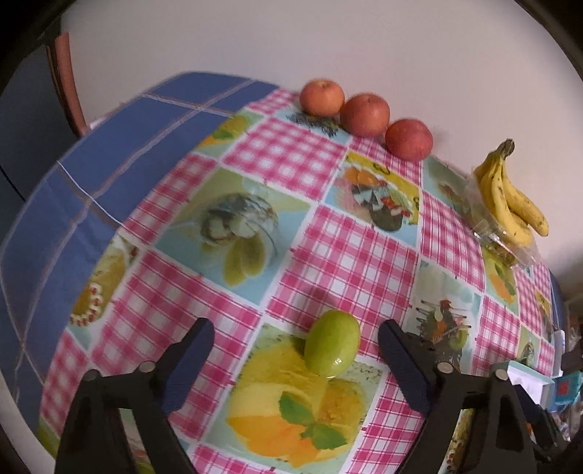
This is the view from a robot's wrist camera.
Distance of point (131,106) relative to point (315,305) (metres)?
Approximately 0.492 m.
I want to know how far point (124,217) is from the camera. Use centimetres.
Approximately 19.4 cm.
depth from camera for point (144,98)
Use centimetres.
Approximately 32.9 cm.
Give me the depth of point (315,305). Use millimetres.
Approximately 182 mm.
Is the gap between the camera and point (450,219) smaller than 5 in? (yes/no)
No.
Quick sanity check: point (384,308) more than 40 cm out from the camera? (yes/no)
No.
